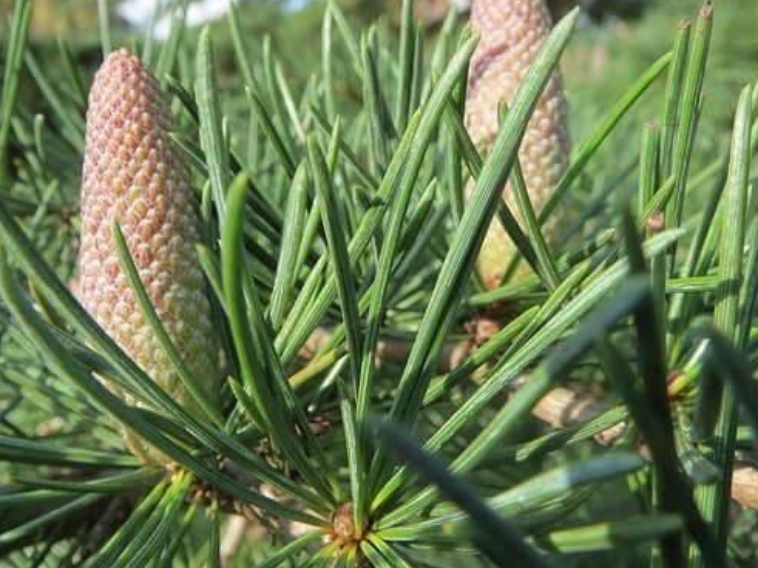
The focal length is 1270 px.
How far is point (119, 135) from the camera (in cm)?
12.2
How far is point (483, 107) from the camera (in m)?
0.15
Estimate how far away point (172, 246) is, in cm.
12.3
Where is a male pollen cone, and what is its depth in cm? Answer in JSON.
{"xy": [147, 227], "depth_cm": 12.2}
